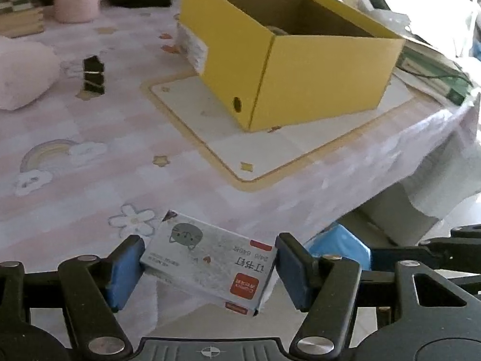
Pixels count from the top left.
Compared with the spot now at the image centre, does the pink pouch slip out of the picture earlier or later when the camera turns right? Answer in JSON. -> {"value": "earlier"}
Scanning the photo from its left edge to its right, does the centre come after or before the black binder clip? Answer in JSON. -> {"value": "after"}
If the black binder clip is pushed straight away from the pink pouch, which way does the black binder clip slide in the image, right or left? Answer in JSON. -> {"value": "right"}
